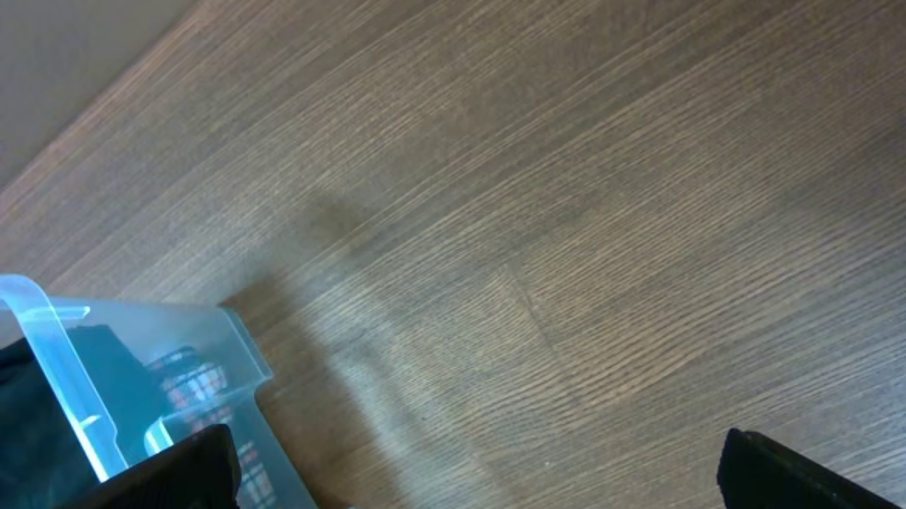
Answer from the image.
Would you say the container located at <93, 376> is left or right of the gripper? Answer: Measured against the claw, the container located at <93, 376> lies left.
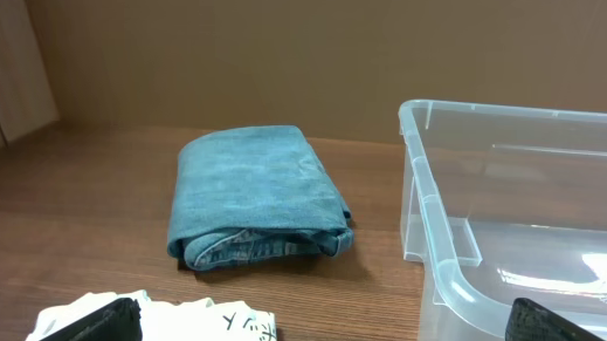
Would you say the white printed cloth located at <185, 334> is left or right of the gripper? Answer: Measured against the claw, the white printed cloth located at <185, 334> lies left.
